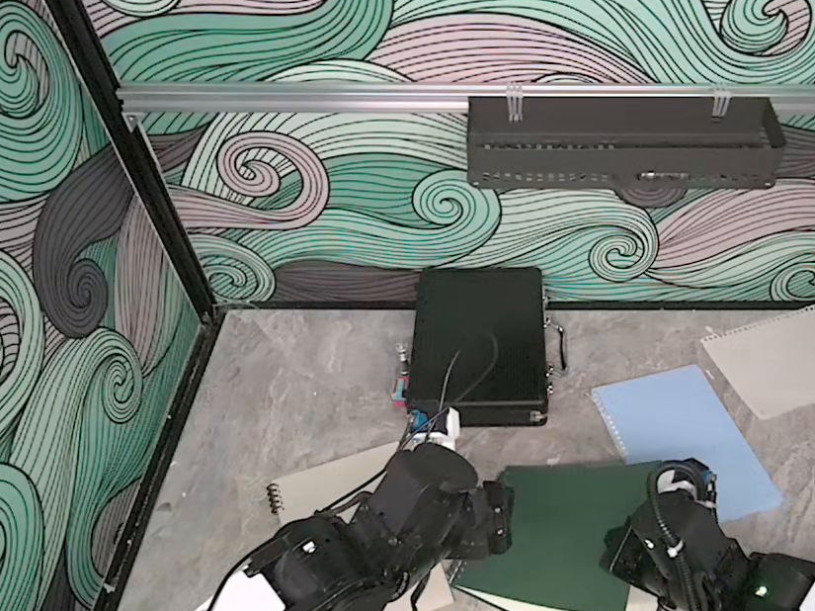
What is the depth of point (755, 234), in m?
1.176
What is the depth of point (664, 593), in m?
0.690
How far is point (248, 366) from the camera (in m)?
1.157
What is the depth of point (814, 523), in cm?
97.2
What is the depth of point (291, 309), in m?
1.247
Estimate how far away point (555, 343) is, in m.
1.192
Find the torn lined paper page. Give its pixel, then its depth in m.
(804, 357), 1.168 m
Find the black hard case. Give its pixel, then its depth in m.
(481, 334), 1.141 m
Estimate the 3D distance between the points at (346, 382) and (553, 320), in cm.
35.2
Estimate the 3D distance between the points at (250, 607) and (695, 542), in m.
0.354
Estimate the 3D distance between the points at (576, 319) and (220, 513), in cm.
62.8
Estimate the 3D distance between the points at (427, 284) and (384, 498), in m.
0.711
